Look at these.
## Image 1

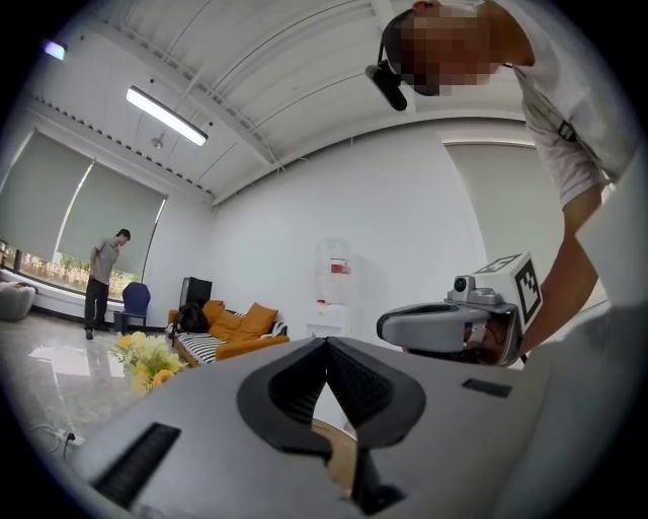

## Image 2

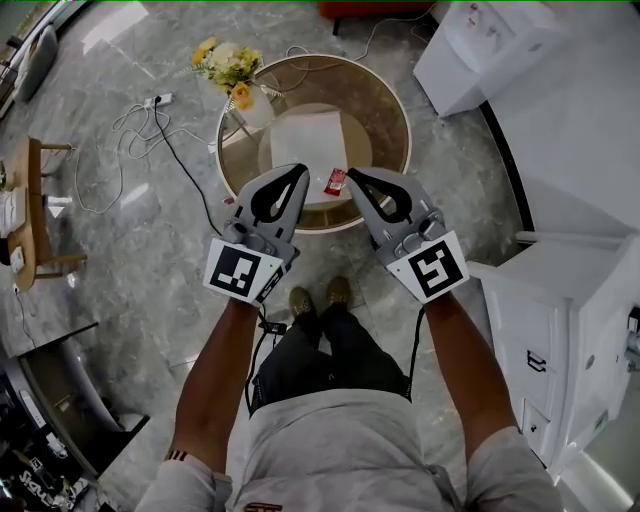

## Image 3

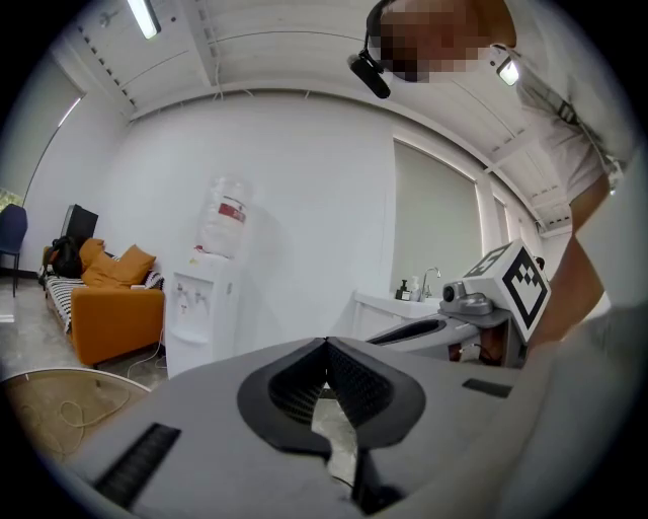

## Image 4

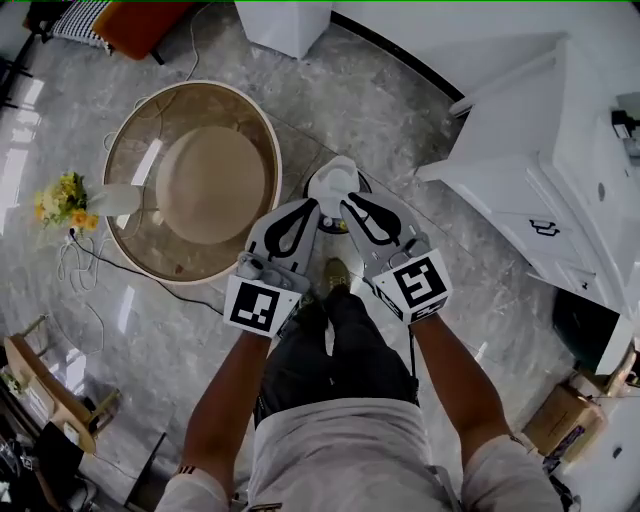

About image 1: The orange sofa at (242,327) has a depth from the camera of 1.3 meters.
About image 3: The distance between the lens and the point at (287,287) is 0.9 meters.
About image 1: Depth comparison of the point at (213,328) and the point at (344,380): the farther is the point at (213,328).
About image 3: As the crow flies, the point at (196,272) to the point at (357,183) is 1.2 meters.
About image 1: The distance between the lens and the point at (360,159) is 1.5 meters.
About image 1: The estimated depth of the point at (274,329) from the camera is 1.4 meters.
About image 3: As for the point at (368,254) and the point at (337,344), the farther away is the point at (368,254).
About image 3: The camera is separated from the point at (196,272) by 0.6 meters.
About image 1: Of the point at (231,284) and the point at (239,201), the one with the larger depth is the point at (239,201).
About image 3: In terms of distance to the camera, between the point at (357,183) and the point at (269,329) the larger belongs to the point at (357,183).
